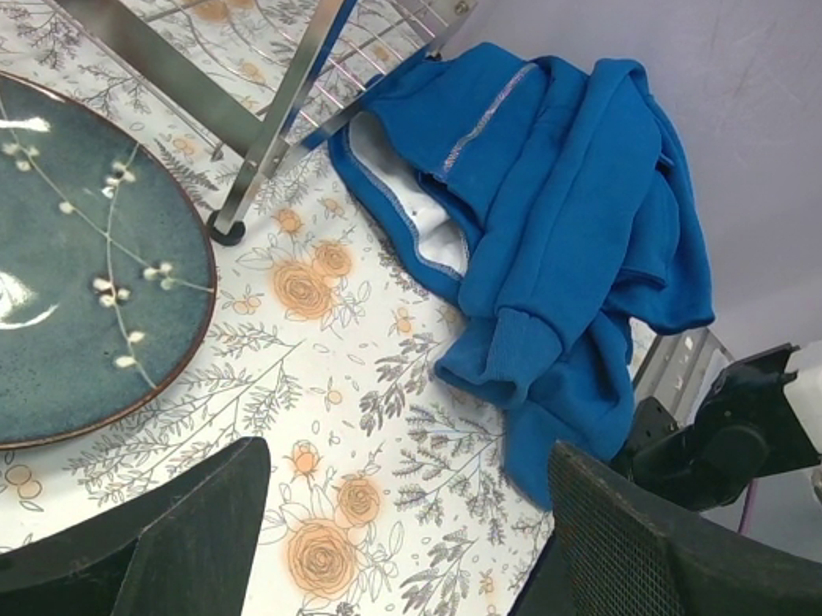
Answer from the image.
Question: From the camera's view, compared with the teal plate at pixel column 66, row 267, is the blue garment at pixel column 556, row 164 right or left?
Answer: right

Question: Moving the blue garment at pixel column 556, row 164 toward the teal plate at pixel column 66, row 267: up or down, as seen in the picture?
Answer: down

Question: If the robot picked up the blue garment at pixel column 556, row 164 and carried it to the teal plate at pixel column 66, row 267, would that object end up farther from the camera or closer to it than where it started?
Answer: closer

